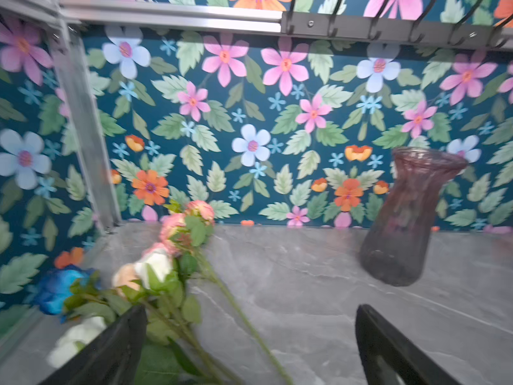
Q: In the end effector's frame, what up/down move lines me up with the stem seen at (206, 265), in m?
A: down: 0.210
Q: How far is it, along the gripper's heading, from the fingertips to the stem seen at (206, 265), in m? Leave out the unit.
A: 0.245
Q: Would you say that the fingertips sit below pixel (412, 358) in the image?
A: no
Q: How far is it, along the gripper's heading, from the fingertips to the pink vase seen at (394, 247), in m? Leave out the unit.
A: 0.232
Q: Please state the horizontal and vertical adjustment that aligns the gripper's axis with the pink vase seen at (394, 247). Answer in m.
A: right: 0.245 / down: 0.160
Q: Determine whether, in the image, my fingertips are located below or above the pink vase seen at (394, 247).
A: below
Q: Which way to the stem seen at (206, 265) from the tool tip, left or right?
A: left
